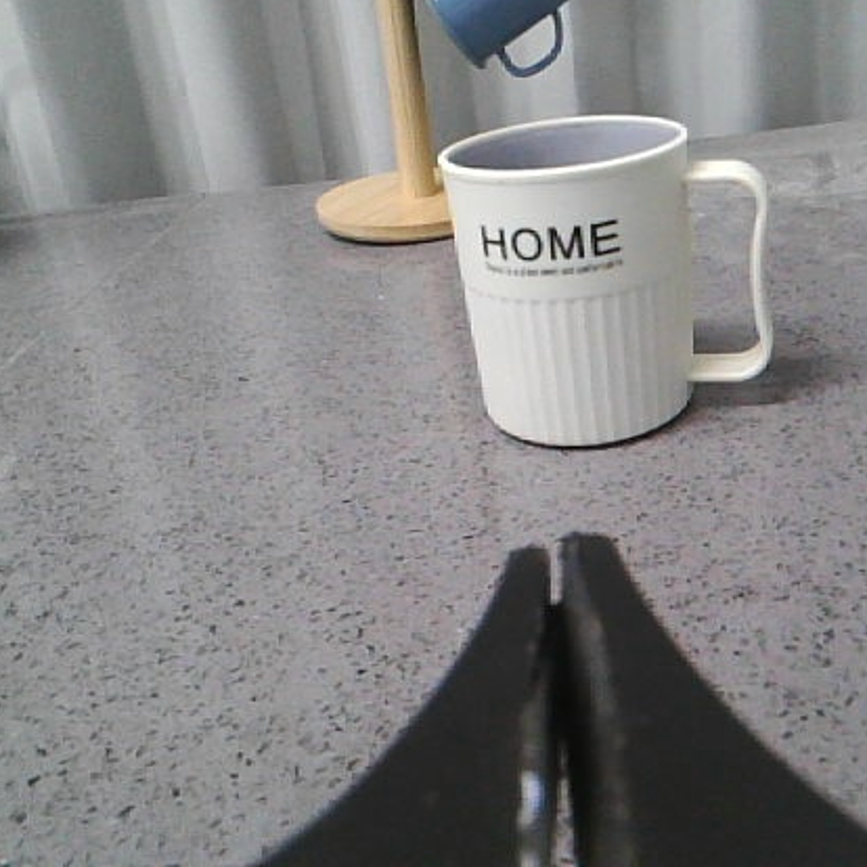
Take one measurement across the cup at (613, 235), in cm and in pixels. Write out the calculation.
Physical span ≈ 10.8 cm
Edges: (592, 116), (649, 429)
Apparent span = √((649 - 592)² + (429 - 116)²) = 318 px
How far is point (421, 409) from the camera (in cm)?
36.9
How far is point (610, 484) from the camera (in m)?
0.303
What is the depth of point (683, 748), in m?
0.073
